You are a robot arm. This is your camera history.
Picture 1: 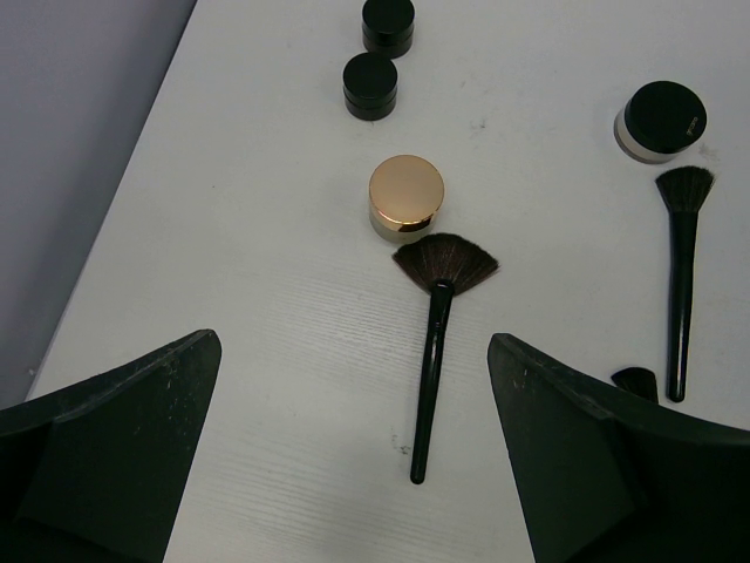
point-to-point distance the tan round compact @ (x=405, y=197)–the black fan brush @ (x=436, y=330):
100 mm
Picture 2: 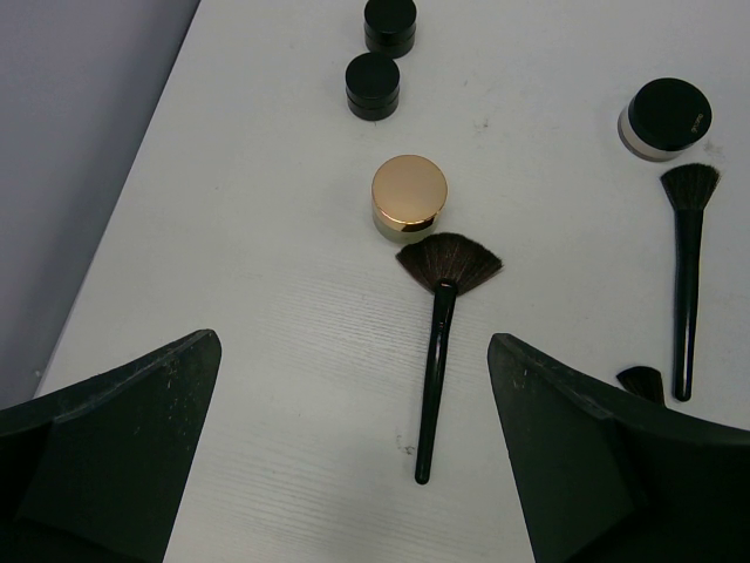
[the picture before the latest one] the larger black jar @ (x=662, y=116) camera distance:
364 mm
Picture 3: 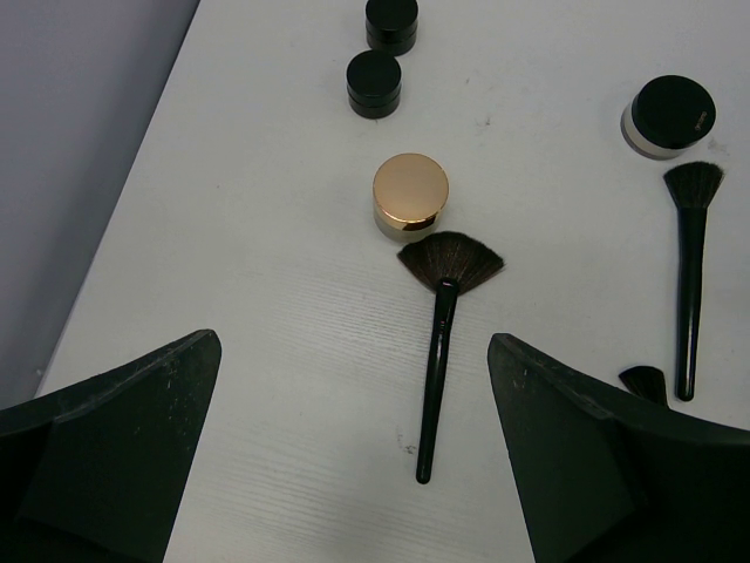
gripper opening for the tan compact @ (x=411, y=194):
53 mm
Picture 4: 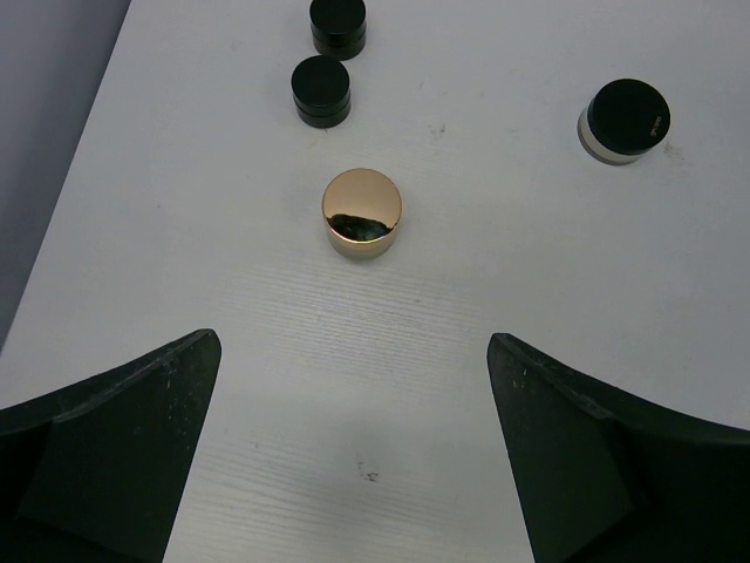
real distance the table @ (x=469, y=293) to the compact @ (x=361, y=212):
104 mm
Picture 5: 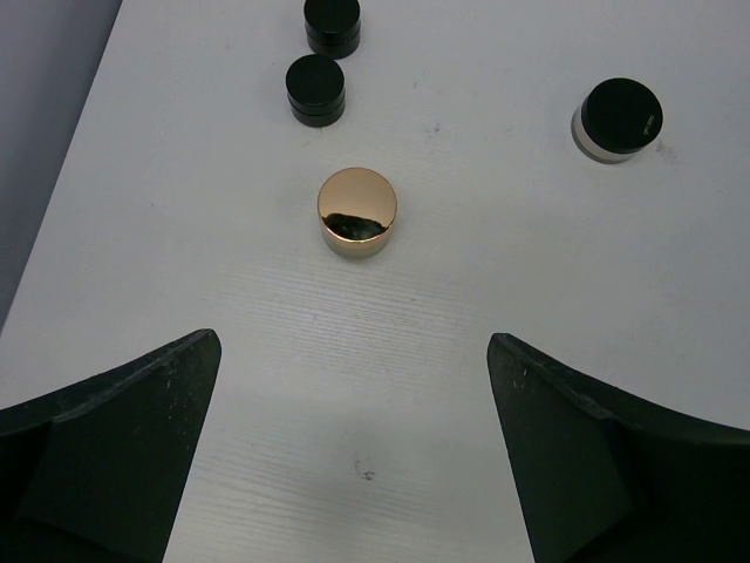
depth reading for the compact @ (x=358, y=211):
309 mm
